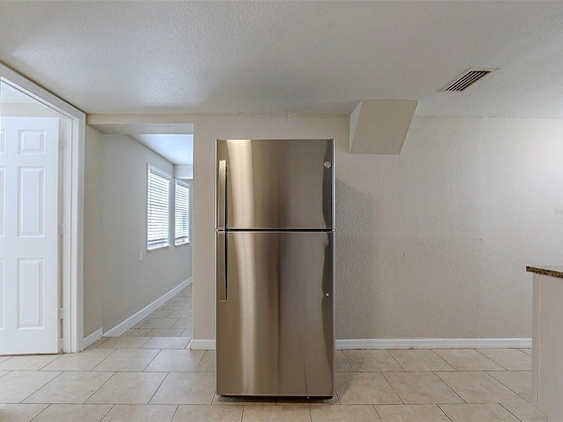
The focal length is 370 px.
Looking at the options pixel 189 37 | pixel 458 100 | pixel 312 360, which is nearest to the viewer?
pixel 189 37

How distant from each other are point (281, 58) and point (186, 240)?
19.5 ft

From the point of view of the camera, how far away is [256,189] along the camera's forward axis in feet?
8.02

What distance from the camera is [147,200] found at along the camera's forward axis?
16.7ft

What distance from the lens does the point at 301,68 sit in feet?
8.03

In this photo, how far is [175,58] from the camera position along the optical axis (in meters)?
2.28

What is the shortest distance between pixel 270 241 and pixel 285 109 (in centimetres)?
146

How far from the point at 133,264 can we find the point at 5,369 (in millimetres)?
1792

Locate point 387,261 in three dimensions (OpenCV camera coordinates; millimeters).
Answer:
(1010, 479, 3569)

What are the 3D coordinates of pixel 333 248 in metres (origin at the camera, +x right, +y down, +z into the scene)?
(0.34, 0.25, 2.46)

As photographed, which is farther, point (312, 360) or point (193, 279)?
point (193, 279)

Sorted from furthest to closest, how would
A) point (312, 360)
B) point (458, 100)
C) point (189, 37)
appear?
point (458, 100) > point (312, 360) > point (189, 37)

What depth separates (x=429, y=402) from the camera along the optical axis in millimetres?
2496

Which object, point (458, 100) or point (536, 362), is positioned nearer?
point (536, 362)

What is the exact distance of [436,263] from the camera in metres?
3.60

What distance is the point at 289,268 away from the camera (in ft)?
7.99

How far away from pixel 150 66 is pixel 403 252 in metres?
2.71

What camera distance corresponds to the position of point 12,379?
107 inches

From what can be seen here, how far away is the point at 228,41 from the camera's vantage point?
2.06 metres

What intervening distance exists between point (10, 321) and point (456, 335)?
13.3 feet

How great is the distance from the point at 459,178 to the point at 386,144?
822 millimetres

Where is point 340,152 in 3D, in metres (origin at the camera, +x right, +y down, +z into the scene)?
(0.56, -0.56, 3.55)

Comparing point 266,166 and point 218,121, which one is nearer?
point 266,166
